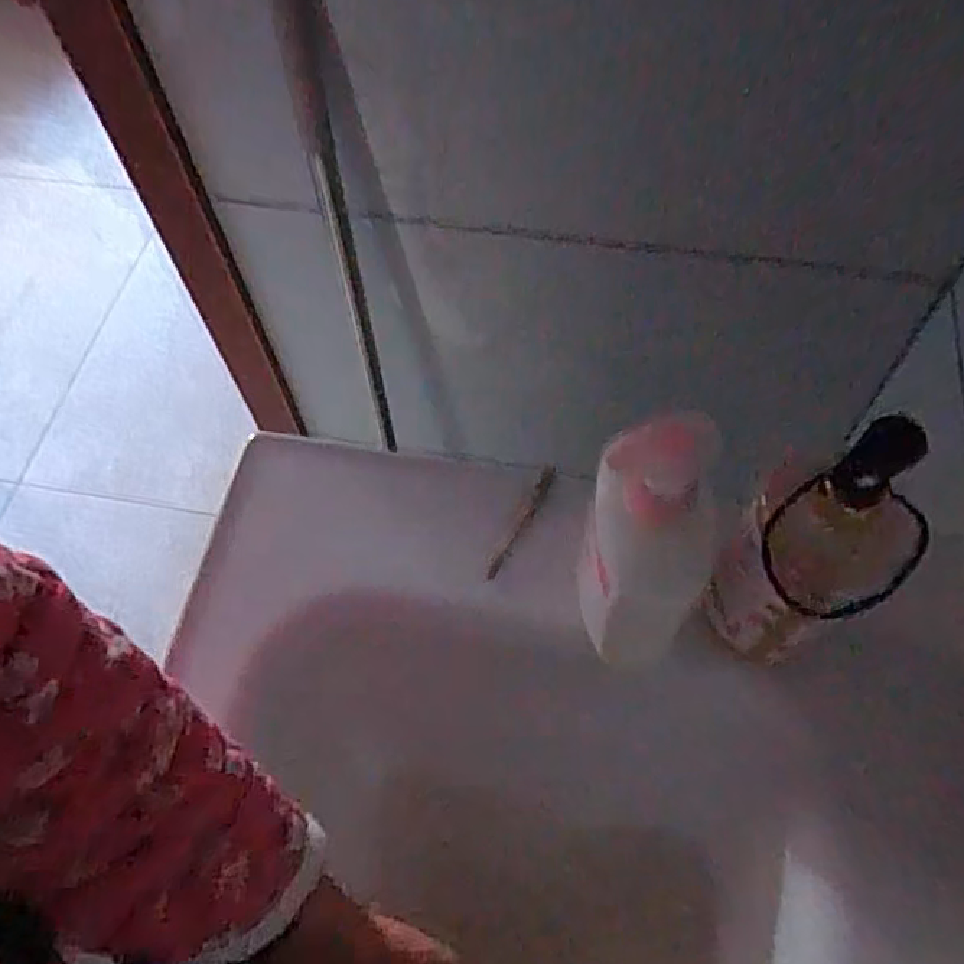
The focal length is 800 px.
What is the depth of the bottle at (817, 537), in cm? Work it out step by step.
Endpoints: (914, 419), (728, 646)
True span ≈ 13.8 cm
Span in the image = √((914 - 728)² + (646 - 419)²) = 293 px
Distance = focal length · true span / span in the image = 800 · 13.8 / 293 = 37.7 cm
